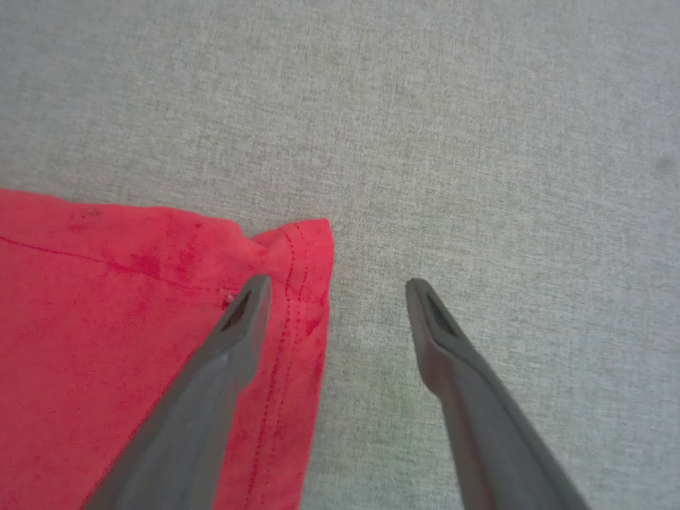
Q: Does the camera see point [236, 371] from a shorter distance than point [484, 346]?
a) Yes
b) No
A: a
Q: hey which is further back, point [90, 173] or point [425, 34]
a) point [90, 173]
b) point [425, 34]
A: b
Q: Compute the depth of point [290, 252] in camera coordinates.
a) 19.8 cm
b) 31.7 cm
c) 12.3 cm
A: c
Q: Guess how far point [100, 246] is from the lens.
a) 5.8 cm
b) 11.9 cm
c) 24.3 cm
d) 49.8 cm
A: b
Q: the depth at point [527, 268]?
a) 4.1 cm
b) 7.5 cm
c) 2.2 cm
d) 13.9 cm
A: d
